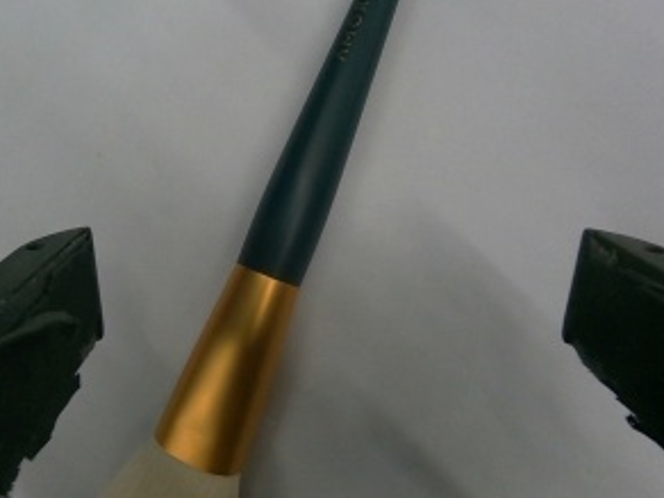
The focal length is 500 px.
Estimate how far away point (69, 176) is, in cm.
13.7
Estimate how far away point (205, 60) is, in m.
0.137
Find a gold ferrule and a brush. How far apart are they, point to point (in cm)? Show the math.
Gold ferrule: at (208, 424), depth ~ 11.2 cm
Brush: at (189, 467), depth ~ 11.0 cm
Offset in the image plane ~ 1.0 cm
Depth offset = 11.2 - 11.0 = 0.2 cm
Straight-line distance = sqrt(offset in the image plane**2 + depth offset**2) = sqrt(1.0**2 + 0.2**2) = 1.0 cm
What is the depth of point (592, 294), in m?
0.083
